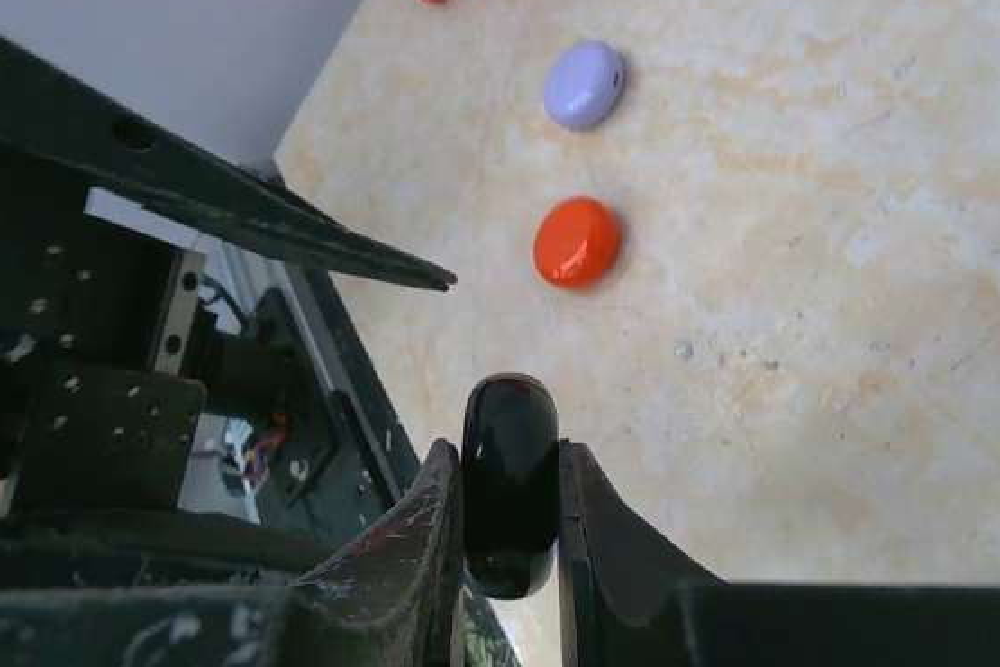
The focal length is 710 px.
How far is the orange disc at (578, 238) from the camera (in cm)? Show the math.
Actual size ~ 4.6 cm
Edges: (559, 285), (595, 200)
Apparent size = sqrt((595 - 559)**2 + (285 - 200)**2) = 92 px
Depth = focal length * actual size / apparent size = 710 * 4.6 / 92 = 35.5 cm
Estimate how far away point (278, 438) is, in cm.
52.6
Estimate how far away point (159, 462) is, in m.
0.21
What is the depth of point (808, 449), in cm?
27.3
